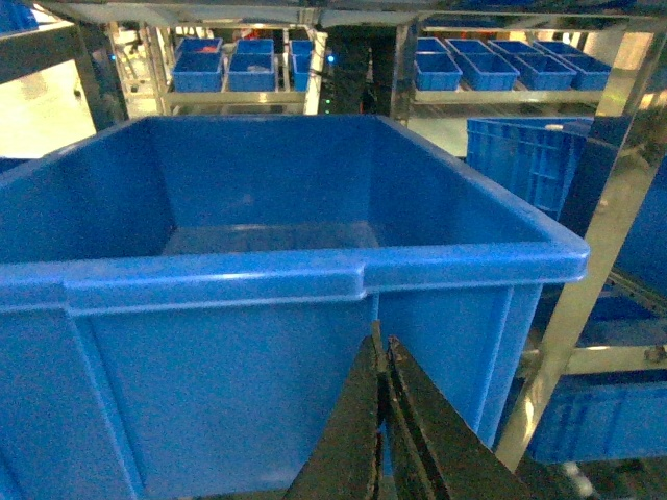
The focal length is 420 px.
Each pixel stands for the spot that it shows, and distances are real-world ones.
Measure how far the spot at 474,148 and the spot at 158,475 are from each other. Answer in a sentence.
The distance from the spot at 474,148 to the spot at 158,475 is 37.4 inches.
Depth reading at the spot at 121,349? Answer in a sentence.
The depth of the spot at 121,349 is 7.7 inches.
Measure how much further back the spot at 474,148 is relative to the spot at 148,278. Answer in a sentence.
Depth-wise, the spot at 474,148 exceeds the spot at 148,278 by 32.7 inches.
